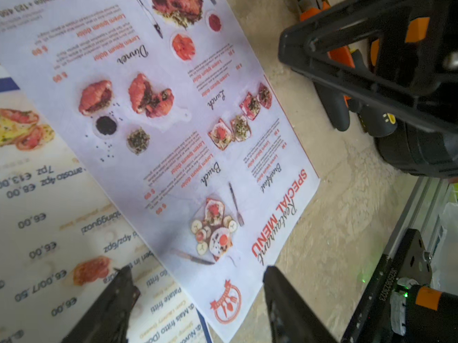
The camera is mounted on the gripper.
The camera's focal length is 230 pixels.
<question>What planar move lines the claw up with the pinkish SPECIAL MENU at pixel 119,43, no forward motion (millimeters)? Reply in plain English.</question>
<answer>The move is 45 millimetres to the left and 79 millimetres up.</answer>
<question>Does the TCP fall short of the pinkish SPECIAL MENU at pixel 119,43 after 100 millimetres along its heading? Return a boolean.</question>
<answer>false</answer>
